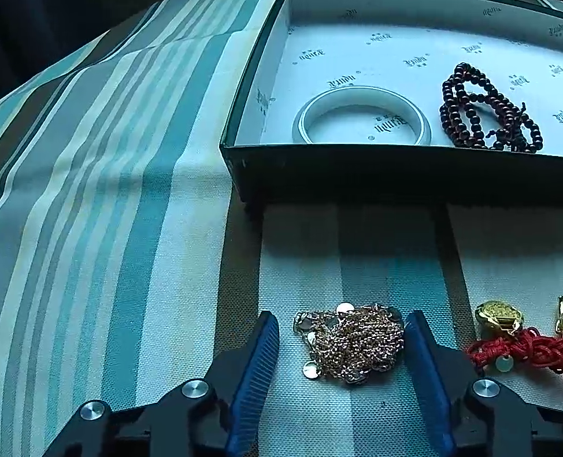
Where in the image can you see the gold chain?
(351,344)

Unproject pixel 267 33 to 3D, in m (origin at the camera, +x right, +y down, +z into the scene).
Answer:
(-0.013, -0.120, 0.198)

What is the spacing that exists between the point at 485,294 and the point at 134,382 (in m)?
0.143

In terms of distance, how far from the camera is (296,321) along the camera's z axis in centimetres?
12.7

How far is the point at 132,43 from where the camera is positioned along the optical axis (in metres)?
0.348

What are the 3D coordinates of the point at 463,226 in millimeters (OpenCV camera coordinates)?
(78, -1, 140)

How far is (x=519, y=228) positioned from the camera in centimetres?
13.4

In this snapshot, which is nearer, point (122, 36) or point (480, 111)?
point (480, 111)

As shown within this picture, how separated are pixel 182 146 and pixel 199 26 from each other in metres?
0.217

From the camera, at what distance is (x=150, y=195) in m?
0.175

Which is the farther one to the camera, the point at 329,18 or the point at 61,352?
the point at 329,18

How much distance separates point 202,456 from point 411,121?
173mm

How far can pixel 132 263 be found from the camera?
154 mm

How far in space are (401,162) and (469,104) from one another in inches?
2.86

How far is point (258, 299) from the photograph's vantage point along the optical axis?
0.136 meters

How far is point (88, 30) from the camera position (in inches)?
25.61

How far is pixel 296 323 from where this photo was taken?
0.127 meters

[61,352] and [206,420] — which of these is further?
[61,352]
